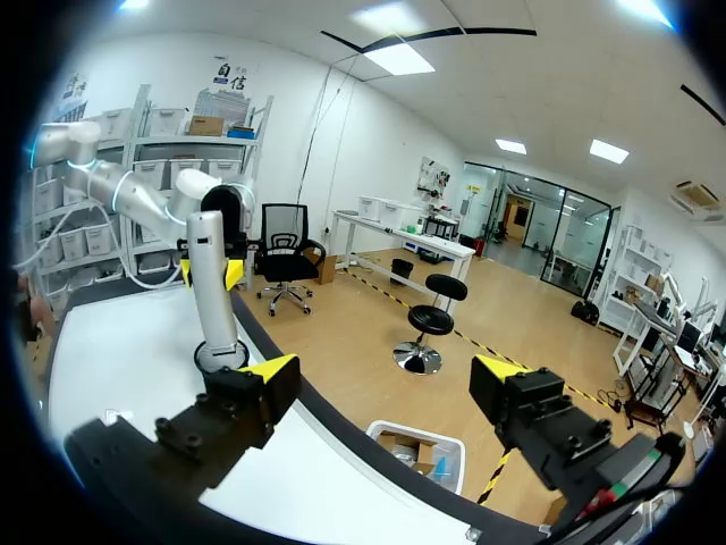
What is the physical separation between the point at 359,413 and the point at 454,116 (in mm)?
4518

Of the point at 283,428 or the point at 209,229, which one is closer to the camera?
the point at 209,229

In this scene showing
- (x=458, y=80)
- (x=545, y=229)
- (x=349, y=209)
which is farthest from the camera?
(x=545, y=229)

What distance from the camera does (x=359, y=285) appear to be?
277.4 cm

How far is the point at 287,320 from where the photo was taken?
1.84 meters

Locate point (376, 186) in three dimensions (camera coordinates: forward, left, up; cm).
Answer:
(360.8, 4.6, 136.6)

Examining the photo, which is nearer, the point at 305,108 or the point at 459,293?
the point at 459,293

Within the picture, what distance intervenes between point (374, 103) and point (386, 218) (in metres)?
2.13

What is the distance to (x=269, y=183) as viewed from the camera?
91.51 inches

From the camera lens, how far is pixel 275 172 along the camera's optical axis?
2.32 metres

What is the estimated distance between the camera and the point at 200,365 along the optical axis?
0.24 meters

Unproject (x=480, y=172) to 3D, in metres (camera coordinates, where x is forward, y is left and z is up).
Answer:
(5.482, -2.664, 2.660)

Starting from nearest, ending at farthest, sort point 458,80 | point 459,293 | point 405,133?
1. point 459,293
2. point 458,80
3. point 405,133

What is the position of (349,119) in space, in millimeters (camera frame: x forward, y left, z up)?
(2775, 398, 2102)

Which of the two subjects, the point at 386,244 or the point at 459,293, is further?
the point at 386,244

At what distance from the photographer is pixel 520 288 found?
3907 millimetres

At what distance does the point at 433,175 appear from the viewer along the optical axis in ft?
15.64

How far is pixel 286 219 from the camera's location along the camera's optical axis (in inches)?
77.55

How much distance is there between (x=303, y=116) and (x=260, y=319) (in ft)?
7.51

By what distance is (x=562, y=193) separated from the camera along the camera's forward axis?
174.89 inches

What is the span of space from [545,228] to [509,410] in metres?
6.44

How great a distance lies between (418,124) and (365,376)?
429.6cm

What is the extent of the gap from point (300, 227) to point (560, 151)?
4654mm
